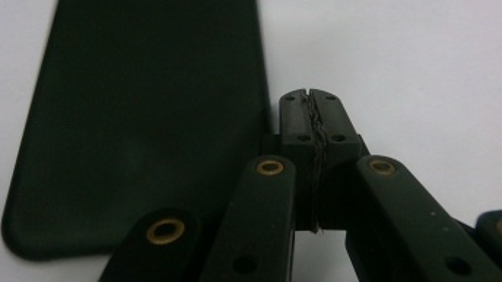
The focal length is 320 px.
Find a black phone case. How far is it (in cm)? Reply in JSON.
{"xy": [146, 124], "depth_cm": 9.5}
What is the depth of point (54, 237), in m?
0.089
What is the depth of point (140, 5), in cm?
12.5
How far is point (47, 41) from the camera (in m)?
0.118
